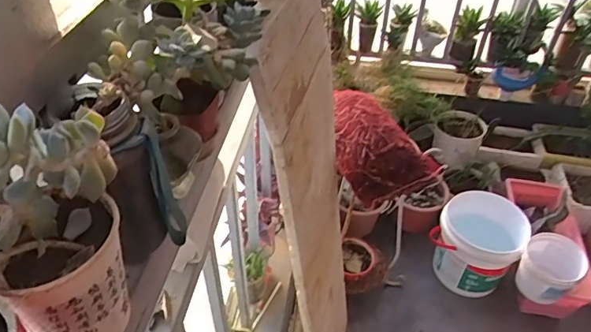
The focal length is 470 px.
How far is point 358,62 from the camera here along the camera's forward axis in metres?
2.00

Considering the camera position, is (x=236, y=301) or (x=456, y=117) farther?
(x=456, y=117)

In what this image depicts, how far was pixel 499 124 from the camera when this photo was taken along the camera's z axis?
6.684 feet

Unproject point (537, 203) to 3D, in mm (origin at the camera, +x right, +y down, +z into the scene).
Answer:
(909, 142, 1776)

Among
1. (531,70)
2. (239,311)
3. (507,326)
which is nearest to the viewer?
(239,311)

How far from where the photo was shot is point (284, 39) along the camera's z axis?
2.163ft

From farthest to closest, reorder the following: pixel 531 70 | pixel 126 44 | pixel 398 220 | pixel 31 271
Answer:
pixel 531 70, pixel 398 220, pixel 126 44, pixel 31 271

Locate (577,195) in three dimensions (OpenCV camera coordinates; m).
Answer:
(1.085, 0.115, 1.817)

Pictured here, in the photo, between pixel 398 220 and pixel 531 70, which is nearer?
pixel 398 220

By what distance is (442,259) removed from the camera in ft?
5.07

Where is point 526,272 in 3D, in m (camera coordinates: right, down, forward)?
(0.672, 0.309, 1.372)

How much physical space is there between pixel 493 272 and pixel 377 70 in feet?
3.17

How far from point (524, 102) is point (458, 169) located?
56.8cm

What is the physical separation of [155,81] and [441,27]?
1948mm

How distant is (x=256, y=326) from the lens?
1188 mm

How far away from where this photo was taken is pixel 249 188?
3.224ft

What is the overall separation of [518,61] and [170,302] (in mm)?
2044

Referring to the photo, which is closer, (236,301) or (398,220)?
(236,301)

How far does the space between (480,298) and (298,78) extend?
3.973 ft

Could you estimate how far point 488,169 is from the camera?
73.69 inches

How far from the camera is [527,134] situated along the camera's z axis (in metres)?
2.10

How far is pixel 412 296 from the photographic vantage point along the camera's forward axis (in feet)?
5.24

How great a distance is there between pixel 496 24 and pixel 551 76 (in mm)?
337
